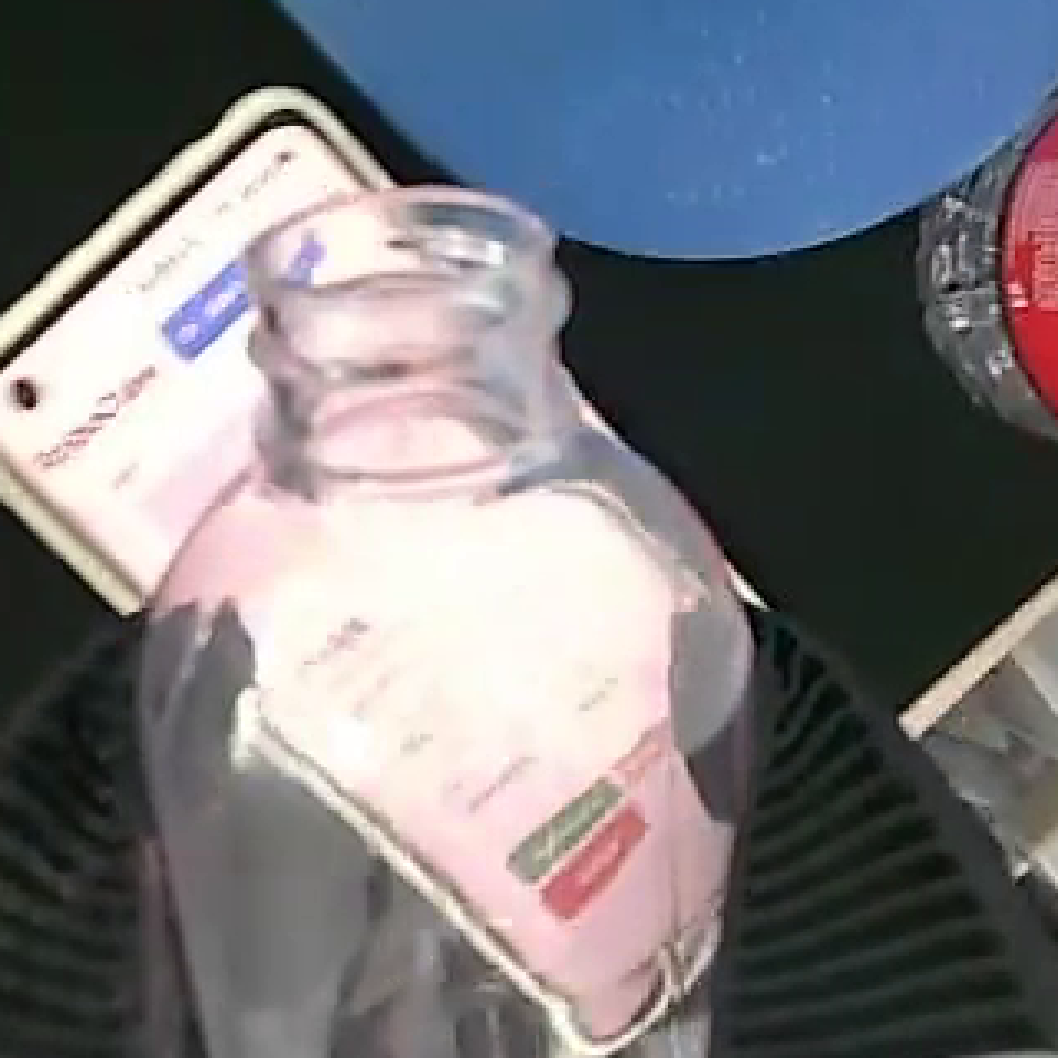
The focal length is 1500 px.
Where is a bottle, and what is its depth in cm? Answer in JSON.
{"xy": [447, 666], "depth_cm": 10.4}
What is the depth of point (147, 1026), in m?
0.092
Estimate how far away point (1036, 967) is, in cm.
8.9
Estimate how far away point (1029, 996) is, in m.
0.086
